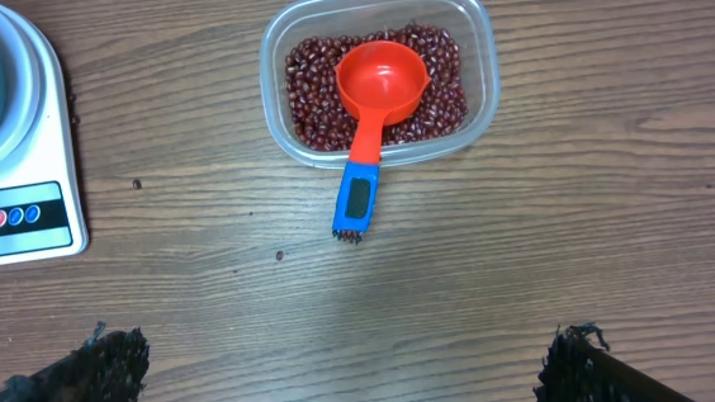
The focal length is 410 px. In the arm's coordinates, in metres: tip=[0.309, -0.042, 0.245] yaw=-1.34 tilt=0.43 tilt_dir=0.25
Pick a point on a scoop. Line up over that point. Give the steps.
Scoop: pixel (382, 76)
Where the gripper would land: (352, 245)
Offset right in the picture ≈ 0.022 m
Offset up in the picture ≈ 0.133 m
Picture right, in the arm's axes = (cos(yaw), sin(yaw)) = (cos(-1.34), sin(-1.34)) = (0.229, -0.973)
Picture up, in the arm's axes = (-sin(yaw), cos(yaw)) = (0.973, 0.229)
Move = offset right · picture right + offset up · picture up = 0.022 · (0.229, -0.973) + 0.133 · (0.973, 0.229) = (0.134, 0.009) m
New position = tip + move = (0.309, -0.042) + (0.134, 0.009) = (0.443, -0.033) m
Length of the move = √(0.134² + 0.009²) = 0.134 m
Already lined up (within 0.02 m)? 0.134 ≥ 0.02, so no
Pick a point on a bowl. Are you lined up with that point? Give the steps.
Bowl: pixel (359, 10)
Where the gripper would land: (352, 245)
Offset right in the picture ≈ 0.003 m
Offset up in the picture ≈ 0.171 m
Picture right, in the arm's axes = (cos(yaw), sin(yaw)) = (cos(-1.34), sin(-1.34)) = (0.229, -0.973)
Picture up, in the arm's axes = (-sin(yaw), cos(yaw)) = (0.973, 0.229)
Move = offset right · picture right + offset up · picture up = 0.003 · (0.229, -0.973) + 0.171 · (0.973, 0.229) = (0.167, 0.036) m
New position = tip + move = (0.309, -0.042) + (0.167, 0.036) = (0.476, -0.006) m
Length of the move = √(0.167² + 0.036²) = 0.171 m
Lined up (within 0.02 m)? 0.171 ≥ 0.02, so no
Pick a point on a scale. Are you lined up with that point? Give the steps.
Scale: pixel (15, 222)
Where the gripper would land: (352, 245)
Offset right in the picture ≈ -0.281 m
Offset up in the picture ≈ 0.017 m
Picture right, in the arm's axes = (cos(yaw), sin(yaw)) = (cos(-1.34), sin(-1.34)) = (0.229, -0.973)
Picture up, in the arm's axes = (-sin(yaw), cos(yaw)) = (0.973, 0.229)
Move = offset right · picture right + offset up · picture up = -0.281 · (0.229, -0.973) + 0.017 · (0.973, 0.229) = (-0.048, 0.277) m
New position = tip + move = (0.309, -0.042) + (-0.048, 0.277) = (0.261, 0.235) m
Length of the move = √((-0.048)² + 0.277²) = 0.281 m
Lined up (within 0.02 m)? 0.281 ≥ 0.02, so no
